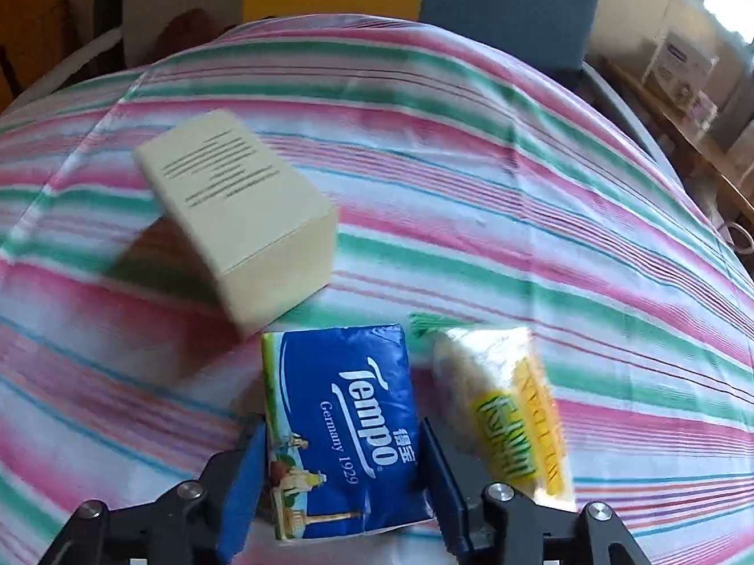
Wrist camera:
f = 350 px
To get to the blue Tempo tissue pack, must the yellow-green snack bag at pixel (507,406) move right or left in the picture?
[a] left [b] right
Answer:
a
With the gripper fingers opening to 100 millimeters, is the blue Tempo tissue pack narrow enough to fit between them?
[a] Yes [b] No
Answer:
a
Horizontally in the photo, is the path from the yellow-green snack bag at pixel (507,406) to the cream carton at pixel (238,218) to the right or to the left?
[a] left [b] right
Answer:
a
